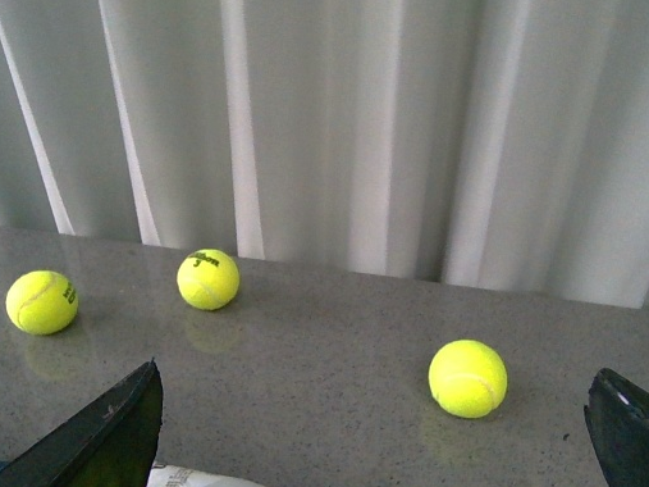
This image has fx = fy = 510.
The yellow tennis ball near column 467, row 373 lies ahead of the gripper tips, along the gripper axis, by 250 millimeters.
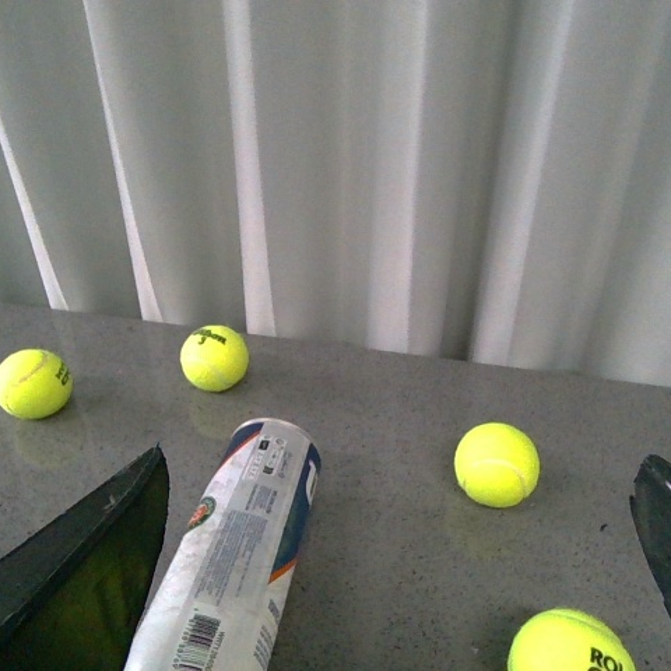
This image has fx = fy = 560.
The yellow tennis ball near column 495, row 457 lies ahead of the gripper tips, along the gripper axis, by 256 millimeters.
